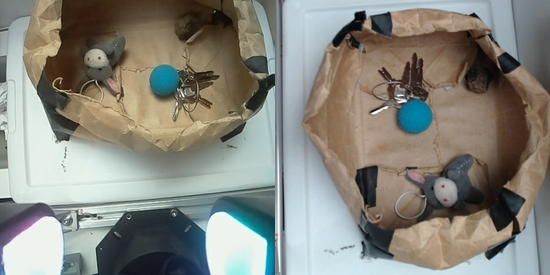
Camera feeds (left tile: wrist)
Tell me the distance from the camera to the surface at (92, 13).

29.1 cm

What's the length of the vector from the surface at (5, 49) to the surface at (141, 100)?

25.0 cm

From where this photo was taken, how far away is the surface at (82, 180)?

28.6 cm

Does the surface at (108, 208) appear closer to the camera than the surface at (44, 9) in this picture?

no

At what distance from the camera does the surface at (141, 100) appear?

29.9 cm

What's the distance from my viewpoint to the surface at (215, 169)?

29.3 cm

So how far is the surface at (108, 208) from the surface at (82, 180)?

5.4 cm

